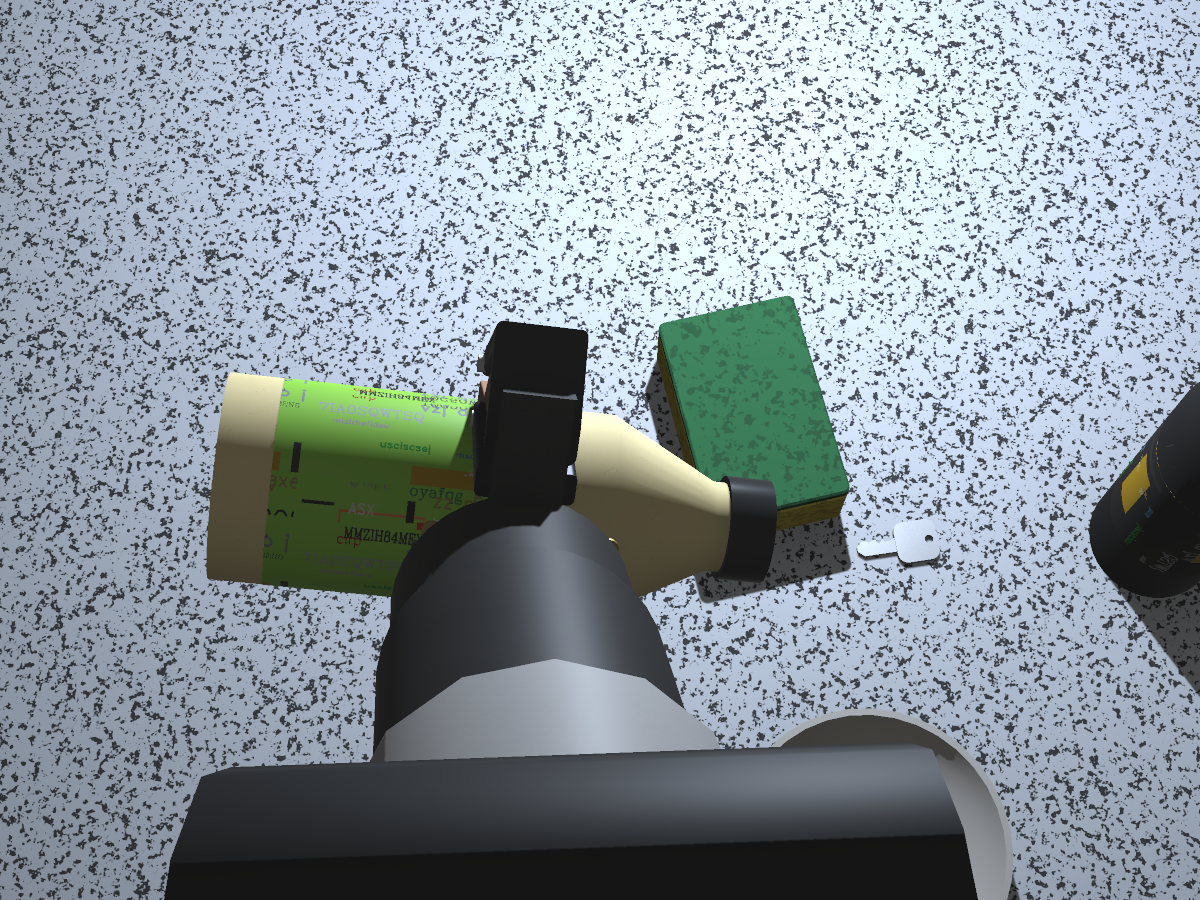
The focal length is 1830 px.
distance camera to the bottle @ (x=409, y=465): 49.0 centimeters
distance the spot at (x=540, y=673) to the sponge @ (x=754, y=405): 54.7 centimeters
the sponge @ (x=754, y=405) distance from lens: 85.8 centimeters
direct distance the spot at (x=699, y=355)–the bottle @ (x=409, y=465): 39.2 centimeters
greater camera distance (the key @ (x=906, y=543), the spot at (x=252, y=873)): the key @ (x=906, y=543)
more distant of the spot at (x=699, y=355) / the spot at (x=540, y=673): the spot at (x=699, y=355)
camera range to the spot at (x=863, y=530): 87.8 centimeters
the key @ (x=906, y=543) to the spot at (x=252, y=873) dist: 66.0 centimeters
